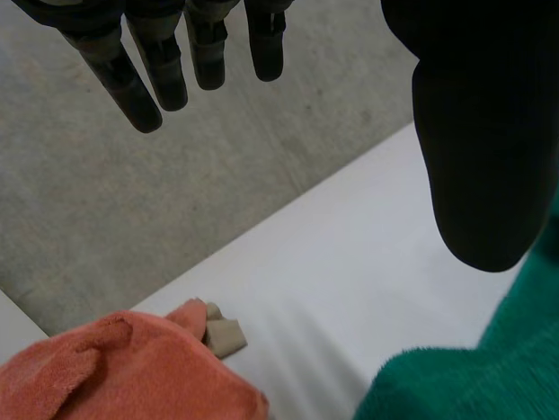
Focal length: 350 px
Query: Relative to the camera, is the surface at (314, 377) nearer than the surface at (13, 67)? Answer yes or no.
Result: yes
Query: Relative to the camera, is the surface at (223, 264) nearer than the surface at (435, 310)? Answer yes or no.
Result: no
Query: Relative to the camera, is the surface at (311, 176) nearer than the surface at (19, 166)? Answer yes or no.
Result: no
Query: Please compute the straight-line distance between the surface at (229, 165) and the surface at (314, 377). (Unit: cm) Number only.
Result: 47.1
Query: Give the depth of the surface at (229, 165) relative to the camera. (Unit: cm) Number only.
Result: 70.6
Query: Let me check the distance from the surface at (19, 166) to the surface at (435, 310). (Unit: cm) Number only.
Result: 65.7
